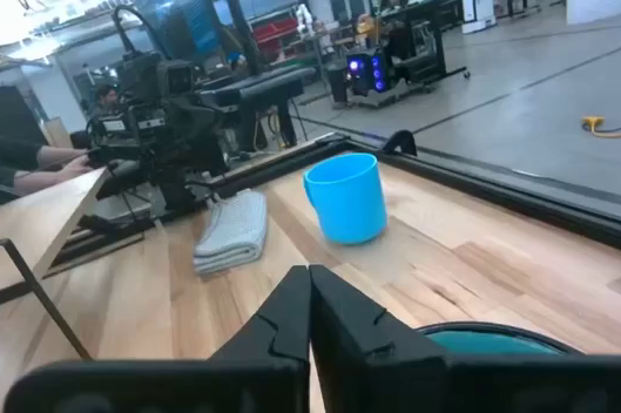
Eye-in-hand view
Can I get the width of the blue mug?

8.2cm

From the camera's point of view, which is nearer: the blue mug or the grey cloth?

The blue mug

